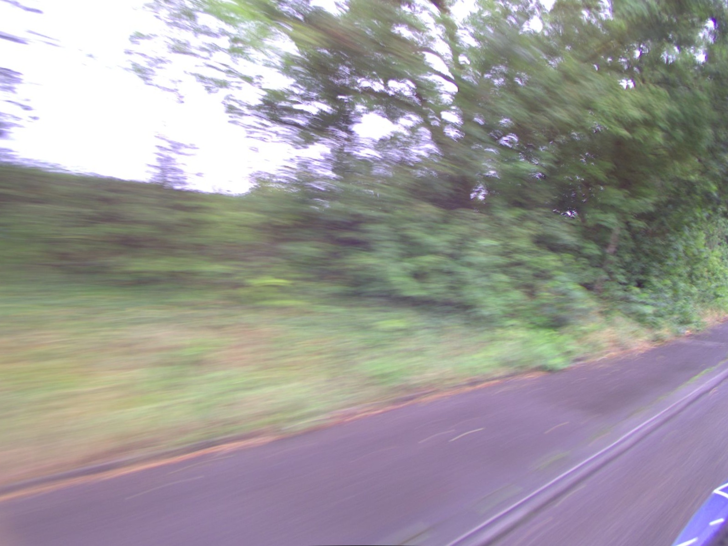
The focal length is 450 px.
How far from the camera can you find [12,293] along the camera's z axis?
12.8ft

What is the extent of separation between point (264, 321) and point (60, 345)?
182cm

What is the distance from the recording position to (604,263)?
1108cm

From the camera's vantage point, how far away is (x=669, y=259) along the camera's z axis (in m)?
12.0

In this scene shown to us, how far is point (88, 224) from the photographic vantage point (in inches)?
176

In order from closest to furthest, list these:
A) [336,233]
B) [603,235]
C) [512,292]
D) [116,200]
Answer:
[116,200] → [336,233] → [512,292] → [603,235]

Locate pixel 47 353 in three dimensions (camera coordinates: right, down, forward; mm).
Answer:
(-2512, 613, 3597)

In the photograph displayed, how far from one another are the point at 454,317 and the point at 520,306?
1621 mm

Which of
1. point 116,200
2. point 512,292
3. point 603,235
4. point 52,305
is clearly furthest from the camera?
point 603,235

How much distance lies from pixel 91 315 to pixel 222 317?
3.86ft

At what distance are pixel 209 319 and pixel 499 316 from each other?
440 cm

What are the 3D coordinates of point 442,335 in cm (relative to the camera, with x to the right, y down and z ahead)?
(108, 82, 619)

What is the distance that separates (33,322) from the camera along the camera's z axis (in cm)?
372

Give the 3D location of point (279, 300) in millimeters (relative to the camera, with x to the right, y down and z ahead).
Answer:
(-1010, 310, 5406)

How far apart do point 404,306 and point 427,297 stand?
0.35 m

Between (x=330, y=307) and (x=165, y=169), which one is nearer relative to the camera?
(x=165, y=169)

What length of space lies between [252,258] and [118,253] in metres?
1.39

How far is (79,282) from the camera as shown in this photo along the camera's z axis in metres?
4.61

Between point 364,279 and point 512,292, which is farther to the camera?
point 512,292

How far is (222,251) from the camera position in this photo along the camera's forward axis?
5.03 meters

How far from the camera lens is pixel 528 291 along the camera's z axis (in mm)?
8744

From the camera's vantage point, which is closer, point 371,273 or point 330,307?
point 330,307

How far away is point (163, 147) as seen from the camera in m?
4.27
